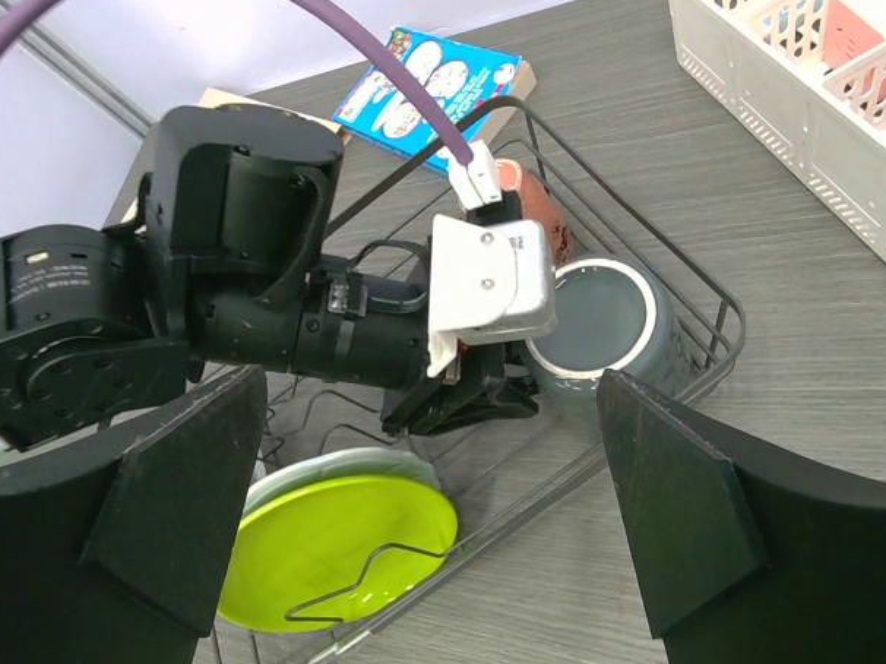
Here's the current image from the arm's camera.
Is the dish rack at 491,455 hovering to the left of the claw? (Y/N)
N
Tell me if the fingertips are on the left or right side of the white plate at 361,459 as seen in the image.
right
